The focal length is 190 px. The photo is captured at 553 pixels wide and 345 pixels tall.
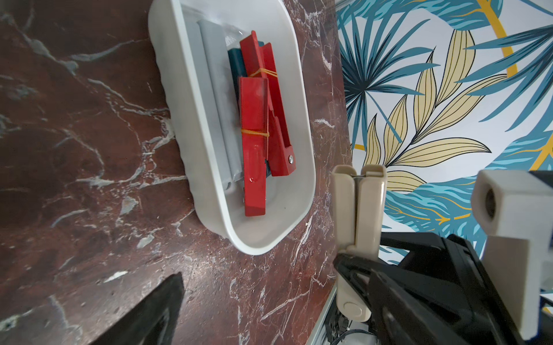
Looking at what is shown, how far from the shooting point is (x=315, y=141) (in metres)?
0.43

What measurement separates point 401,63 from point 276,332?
70.1 centimetres

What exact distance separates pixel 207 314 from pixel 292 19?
0.46m

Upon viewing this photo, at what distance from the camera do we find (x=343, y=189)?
14.4 centimetres

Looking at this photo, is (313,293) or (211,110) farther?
(313,293)

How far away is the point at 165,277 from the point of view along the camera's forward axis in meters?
0.17

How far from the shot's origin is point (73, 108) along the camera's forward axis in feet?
0.43

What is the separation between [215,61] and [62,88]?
0.11m

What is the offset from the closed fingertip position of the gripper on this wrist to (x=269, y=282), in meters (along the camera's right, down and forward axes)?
(-0.009, 0.103, 0.191)

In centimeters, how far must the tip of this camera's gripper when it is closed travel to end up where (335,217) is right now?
7.9

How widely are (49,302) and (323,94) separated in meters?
0.51

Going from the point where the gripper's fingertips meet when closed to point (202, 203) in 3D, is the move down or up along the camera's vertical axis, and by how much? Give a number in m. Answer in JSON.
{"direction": "up", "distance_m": 0.025}

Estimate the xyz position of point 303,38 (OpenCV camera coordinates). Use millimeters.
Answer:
(59, -260, 404)

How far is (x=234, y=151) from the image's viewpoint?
7.81 inches

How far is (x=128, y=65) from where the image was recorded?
0.16 m

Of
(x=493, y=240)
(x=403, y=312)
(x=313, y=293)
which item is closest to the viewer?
(x=403, y=312)

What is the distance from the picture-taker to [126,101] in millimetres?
154

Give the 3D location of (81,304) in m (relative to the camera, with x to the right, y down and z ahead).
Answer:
(-0.131, 0.084, 0.130)

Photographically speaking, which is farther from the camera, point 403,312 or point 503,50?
point 503,50

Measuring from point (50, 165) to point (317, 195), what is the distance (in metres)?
0.39

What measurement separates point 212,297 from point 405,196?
667 millimetres

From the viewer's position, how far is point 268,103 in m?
0.18

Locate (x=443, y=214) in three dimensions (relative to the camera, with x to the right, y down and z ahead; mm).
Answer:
(521, 123, 597)

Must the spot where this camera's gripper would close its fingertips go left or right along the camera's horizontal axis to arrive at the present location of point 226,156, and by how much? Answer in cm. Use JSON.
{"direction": "left", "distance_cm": 4.8}

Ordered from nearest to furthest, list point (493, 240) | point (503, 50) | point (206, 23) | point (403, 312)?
point (403, 312)
point (493, 240)
point (206, 23)
point (503, 50)

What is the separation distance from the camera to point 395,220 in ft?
2.25

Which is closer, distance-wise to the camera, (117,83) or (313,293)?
(117,83)
